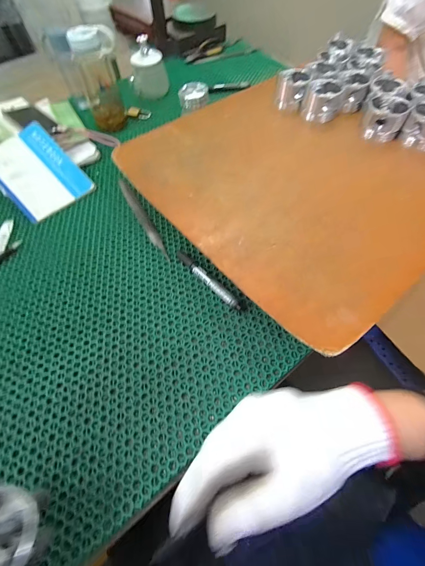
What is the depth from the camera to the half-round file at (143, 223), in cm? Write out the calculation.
Edges: (119, 177), (167, 260)
True size across the line of sight ≈ 18.1 cm
Apparent size = sqrt((167 - 119)^2 + (260 - 177)^2) = 96 px
Focal length ≈ 250 px
Depth = focal length * true size / apparent size = 250 * 18.1 / 96 = 47.1 cm
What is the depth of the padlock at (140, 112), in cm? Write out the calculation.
Edges: (126, 111), (150, 116)
True size across the line of sight ≈ 6.7 cm
Apparent size = sqrt((150 - 126)^2 + (116 - 111)^2) = 25 px
Depth = focal length * true size / apparent size = 250 * 6.7 / 25 = 67.0 cm
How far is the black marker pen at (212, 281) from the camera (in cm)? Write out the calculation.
Edges: (177, 252), (241, 309)
True size across the line of sight ≈ 13.5 cm
Apparent size = sqrt((241 - 177)^2 + (309 - 252)^2) = 86 px
Depth = focal length * true size / apparent size = 250 * 13.5 / 86 = 39.2 cm
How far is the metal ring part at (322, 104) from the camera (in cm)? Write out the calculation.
Edges: (322, 78), (322, 124)
True size across the line of sight ≈ 9.2 cm
Apparent size = 124 - 78 = 46 px
Depth = focal length * true size / apparent size = 250 * 9.2 / 46 = 50.0 cm
